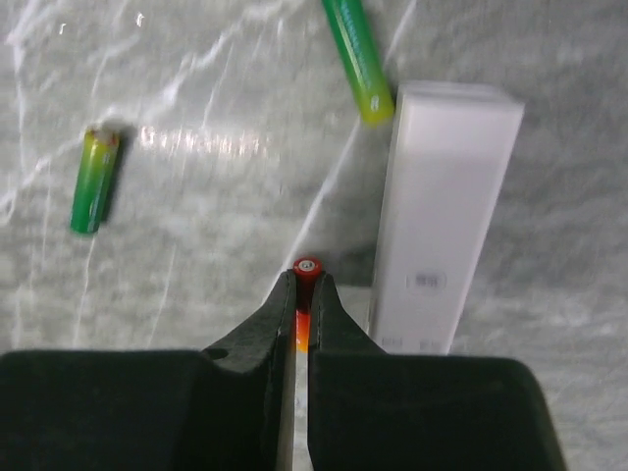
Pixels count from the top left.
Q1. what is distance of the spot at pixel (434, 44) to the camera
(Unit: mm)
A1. 108 mm.

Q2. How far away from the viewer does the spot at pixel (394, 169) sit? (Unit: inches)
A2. 4.2 in.

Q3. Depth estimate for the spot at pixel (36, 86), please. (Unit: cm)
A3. 12.6 cm.

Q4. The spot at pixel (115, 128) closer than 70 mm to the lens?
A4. No.

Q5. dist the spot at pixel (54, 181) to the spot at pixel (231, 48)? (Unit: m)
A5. 0.087 m.

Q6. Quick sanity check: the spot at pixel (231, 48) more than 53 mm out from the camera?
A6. Yes.

